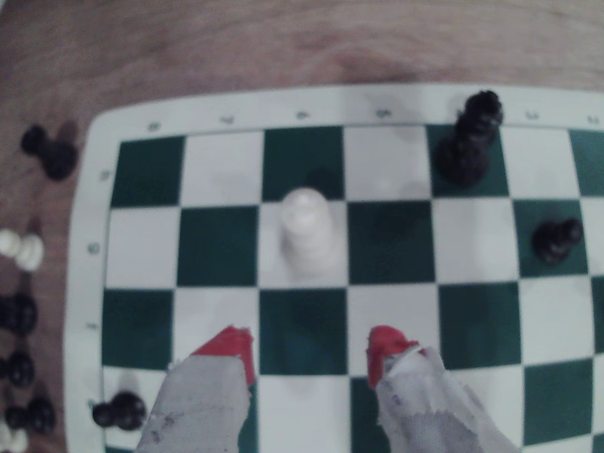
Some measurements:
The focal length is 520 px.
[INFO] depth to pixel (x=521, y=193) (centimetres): 22.0
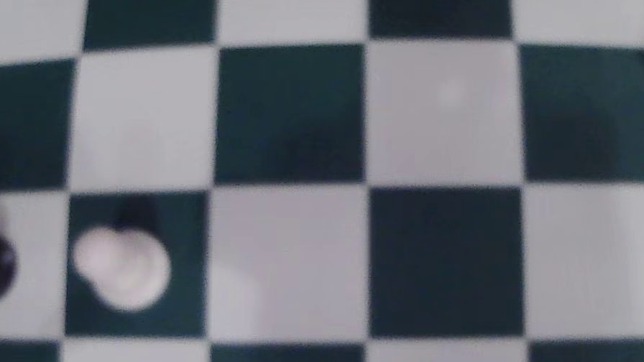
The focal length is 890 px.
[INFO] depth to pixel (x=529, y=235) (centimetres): 20.7
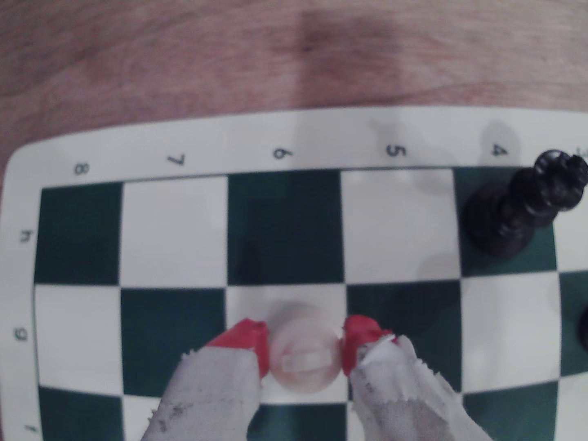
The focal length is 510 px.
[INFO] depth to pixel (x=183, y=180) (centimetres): 16.9
